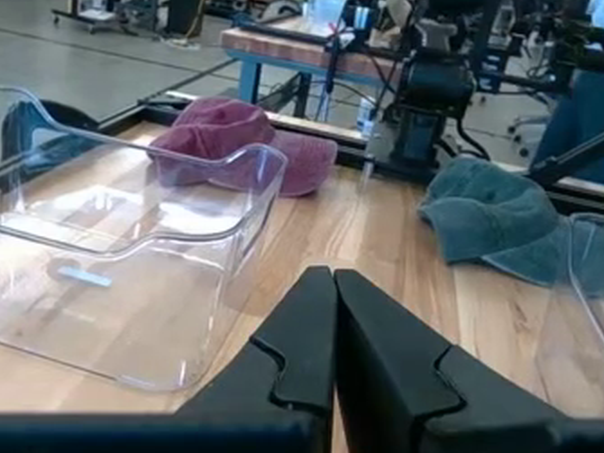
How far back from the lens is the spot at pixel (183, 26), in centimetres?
465.0 cm
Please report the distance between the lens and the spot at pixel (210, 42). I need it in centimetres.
476.0 cm
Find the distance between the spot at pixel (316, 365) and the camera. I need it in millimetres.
69 mm
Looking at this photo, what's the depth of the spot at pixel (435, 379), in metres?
0.067 m
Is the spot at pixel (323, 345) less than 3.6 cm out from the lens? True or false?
False
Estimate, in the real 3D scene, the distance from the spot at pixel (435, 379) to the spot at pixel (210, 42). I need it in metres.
5.002 m
